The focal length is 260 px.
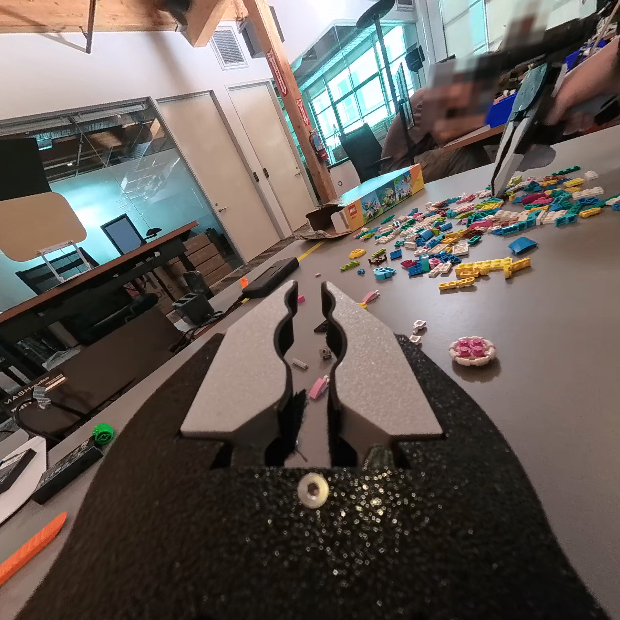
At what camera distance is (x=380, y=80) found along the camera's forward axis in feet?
16.135

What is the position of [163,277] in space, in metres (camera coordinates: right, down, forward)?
(-2.096, -0.460, 3.724)

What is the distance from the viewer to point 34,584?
17.7 centimetres

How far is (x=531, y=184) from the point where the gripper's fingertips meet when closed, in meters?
0.438

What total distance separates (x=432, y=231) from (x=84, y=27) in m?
4.611

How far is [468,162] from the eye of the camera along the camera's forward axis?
1.708m

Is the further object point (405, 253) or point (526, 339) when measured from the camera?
point (405, 253)

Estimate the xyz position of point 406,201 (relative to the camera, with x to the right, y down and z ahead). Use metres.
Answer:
(0.240, -0.270, 0.645)

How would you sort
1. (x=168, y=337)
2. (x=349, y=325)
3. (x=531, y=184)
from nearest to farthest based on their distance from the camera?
(x=349, y=325) → (x=531, y=184) → (x=168, y=337)

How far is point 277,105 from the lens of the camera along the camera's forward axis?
4.682m

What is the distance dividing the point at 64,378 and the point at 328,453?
1.594ft

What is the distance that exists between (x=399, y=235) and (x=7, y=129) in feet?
13.681

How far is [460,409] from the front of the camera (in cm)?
6.9

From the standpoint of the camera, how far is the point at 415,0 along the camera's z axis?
188.11 inches

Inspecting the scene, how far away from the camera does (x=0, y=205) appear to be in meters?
1.061

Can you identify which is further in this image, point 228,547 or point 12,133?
point 12,133

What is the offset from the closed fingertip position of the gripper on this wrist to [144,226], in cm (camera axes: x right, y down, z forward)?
(-217.3, -107.4, 325.6)

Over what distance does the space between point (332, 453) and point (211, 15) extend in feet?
16.360

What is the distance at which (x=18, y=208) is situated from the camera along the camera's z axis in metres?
1.113

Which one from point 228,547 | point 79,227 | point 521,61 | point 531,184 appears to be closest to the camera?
point 228,547

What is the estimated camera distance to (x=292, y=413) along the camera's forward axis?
0.694 ft

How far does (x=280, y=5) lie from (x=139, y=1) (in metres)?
1.918

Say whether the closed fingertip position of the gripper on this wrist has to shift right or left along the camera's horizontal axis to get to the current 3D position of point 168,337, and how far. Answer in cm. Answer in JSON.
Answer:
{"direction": "left", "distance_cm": 27.7}

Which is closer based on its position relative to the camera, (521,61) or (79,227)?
(521,61)

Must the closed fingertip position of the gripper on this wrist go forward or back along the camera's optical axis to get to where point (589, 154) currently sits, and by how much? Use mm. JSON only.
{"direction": "forward", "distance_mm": 258}

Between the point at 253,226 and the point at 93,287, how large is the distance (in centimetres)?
333.0

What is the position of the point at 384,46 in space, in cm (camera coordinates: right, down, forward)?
(81.3, -288.4, 285.2)
